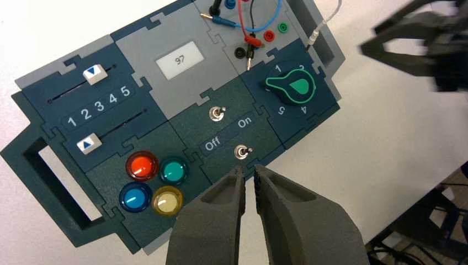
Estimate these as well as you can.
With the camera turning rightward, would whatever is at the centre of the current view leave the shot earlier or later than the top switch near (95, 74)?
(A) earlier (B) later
(B)
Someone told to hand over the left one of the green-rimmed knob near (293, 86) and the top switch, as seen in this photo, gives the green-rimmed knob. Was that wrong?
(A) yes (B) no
(A)
